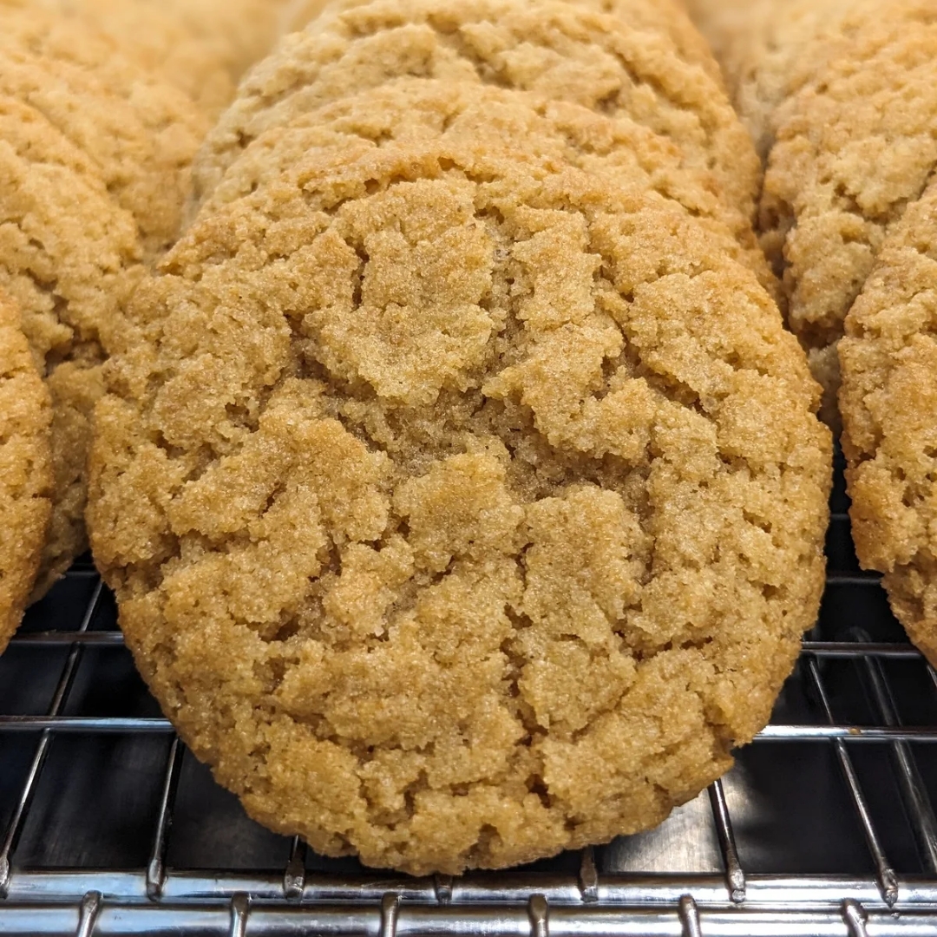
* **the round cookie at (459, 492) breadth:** 8.0 cm
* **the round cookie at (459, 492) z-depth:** 13.7 cm
